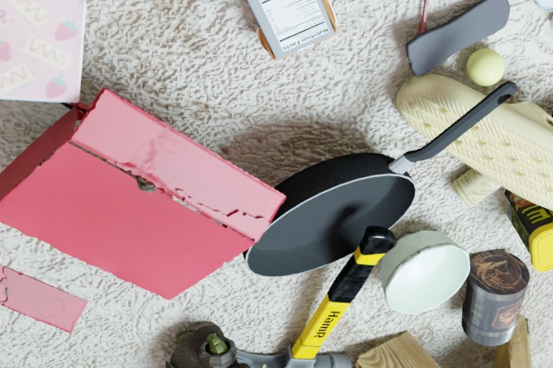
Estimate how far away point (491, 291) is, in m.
1.09
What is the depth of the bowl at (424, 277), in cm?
104.2
